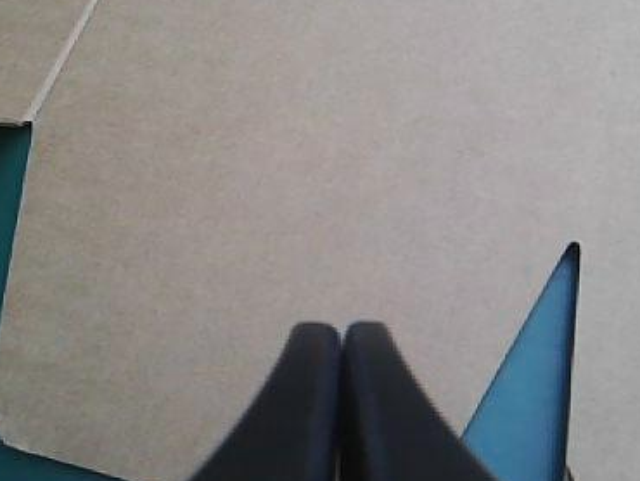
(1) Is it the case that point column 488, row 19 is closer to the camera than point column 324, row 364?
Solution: Nope
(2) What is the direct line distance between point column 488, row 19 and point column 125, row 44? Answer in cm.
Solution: 12.1
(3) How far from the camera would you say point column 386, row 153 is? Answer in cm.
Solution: 25.9
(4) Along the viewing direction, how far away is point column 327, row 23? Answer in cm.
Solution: 27.9
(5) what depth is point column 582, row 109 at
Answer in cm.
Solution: 26.8
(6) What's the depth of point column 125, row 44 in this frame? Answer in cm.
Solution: 27.8
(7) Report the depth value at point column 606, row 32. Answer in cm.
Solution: 27.9
